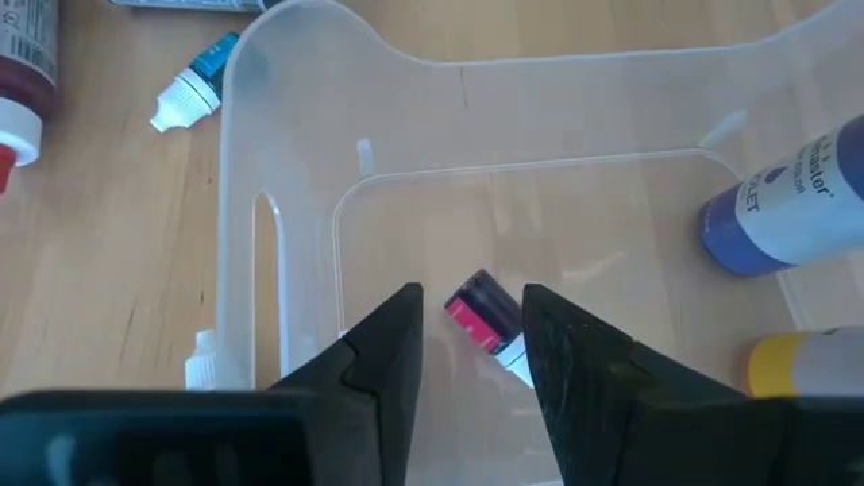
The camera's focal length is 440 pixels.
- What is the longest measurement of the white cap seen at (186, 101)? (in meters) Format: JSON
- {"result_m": 0.026}
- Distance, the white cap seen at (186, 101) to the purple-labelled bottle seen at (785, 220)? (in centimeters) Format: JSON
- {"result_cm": 21.0}
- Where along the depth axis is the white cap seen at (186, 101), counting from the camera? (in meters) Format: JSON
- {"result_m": 0.166}
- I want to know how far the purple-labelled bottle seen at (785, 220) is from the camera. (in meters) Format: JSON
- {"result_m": 0.133}
